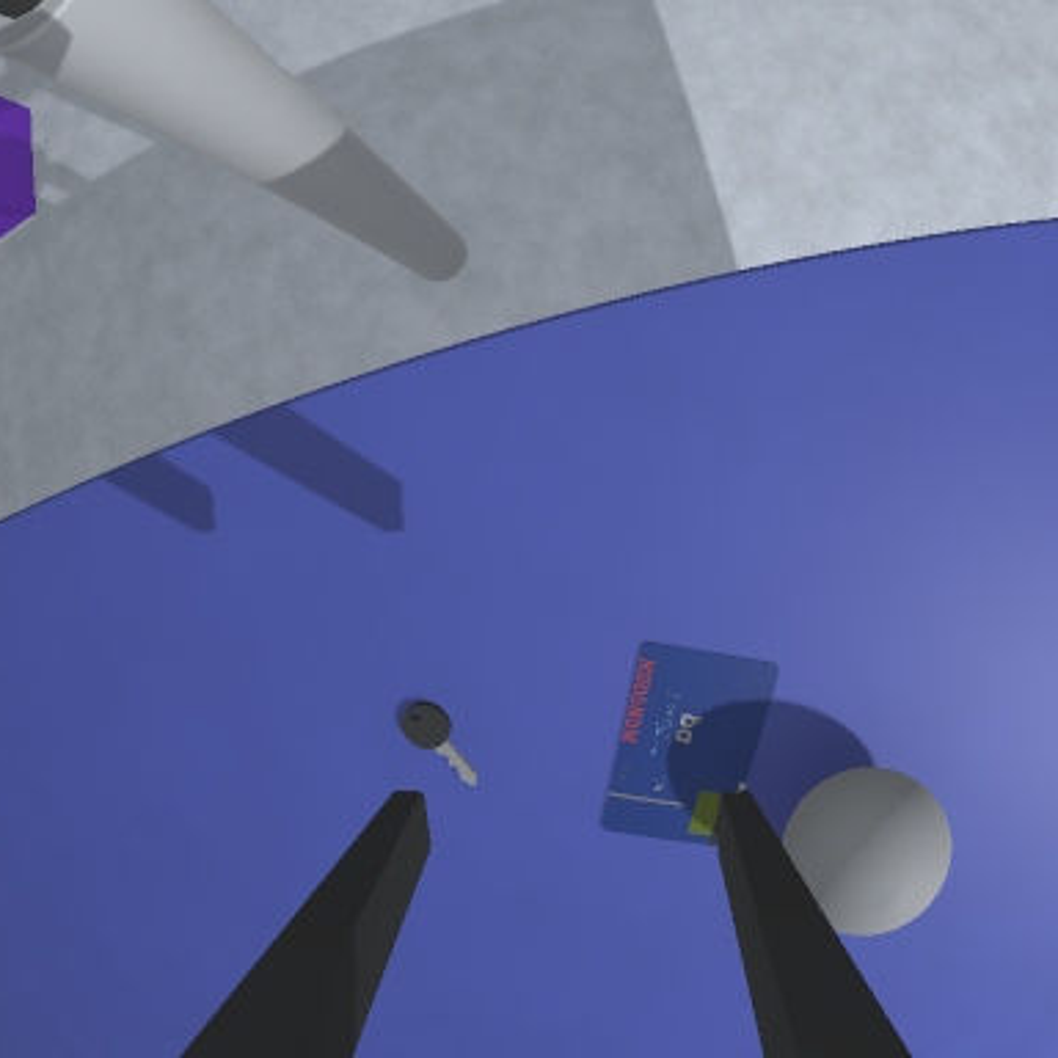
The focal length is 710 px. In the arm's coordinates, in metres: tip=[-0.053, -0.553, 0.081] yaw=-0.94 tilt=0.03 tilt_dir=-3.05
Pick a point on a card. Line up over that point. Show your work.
Card: at (687, 742)
Going straight down, the gripper lands at: (590, 661)
Error right in the picture ~ 0.037 m
Error up in the picture ~ -0.034 m
Picture right, in the arm's axes = (cos(yaw), sin(yaw)) = (cos(-0.94), sin(-0.94)) = (0.590, -0.808)
Picture up, in the arm's axes = (-sin(yaw), cos(yaw)) = (0.808, 0.590)
Move = error right * picture right + error up * picture up = 0.037 * (0.590, -0.808) + (-0.034) * (0.808, 0.590) = (-0.006, -0.050) m
Goal = tip + move = (-0.053, -0.553) + (-0.006, -0.050) = (-0.059, -0.603) m
Length of the move = sqrt((-0.006)**2 + (-0.050)**2) = 0.050 m
Lined up to begin with (within 0.02 m)? 0.050 >= 0.02, so no
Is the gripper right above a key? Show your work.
Key: at (436, 737)
Going straight down, the gripper lands at: (590, 661)
Error right in the picture ~ -0.062 m
Error up in the picture ~ -0.032 m
Picture right, in the arm's axes = (cos(yaw), sin(yaw)) = (cos(-0.94), sin(-0.94)) = (0.590, -0.808)
Picture up, in the arm's axes = (-sin(yaw), cos(yaw)) = (0.808, 0.590)
Move = error right * picture right + error up * picture up = -0.062 * (0.590, -0.808) + (-0.032) * (0.808, 0.590) = (-0.062, 0.031) m
Goal = tip + move = (-0.053, -0.553) + (-0.062, 0.031) = (-0.115, -0.522) m
Length of the move = sqrt((-0.062)**2 + 0.031**2) = 0.069 m
Lined up (within 0.02 m)? 0.069 >= 0.02, so no
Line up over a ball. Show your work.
Ball: at (869, 849)
Going straight down, the gripper lands at: (590, 661)
Error right in the picture ~ 0.095 m
Error up in the picture ~ -0.051 m
Picture right, in the arm's axes = (cos(yaw), sin(yaw)) = (cos(-0.94), sin(-0.94)) = (0.590, -0.808)
Picture up, in the arm's axes = (-sin(yaw), cos(yaw)) = (0.808, 0.590)
Move = error right * picture right + error up * picture up = 0.095 * (0.590, -0.808) + (-0.051) * (0.808, 0.590) = (0.015, -0.107) m
Goal = tip + move = (-0.053, -0.553) + (0.015, -0.107) = (-0.038, -0.660) m
Length of the move = sqrt(0.015**2 + (-0.107)**2) = 0.108 m
Lined up to begin with (within 0.02 m)? 0.108 >= 0.02, so no
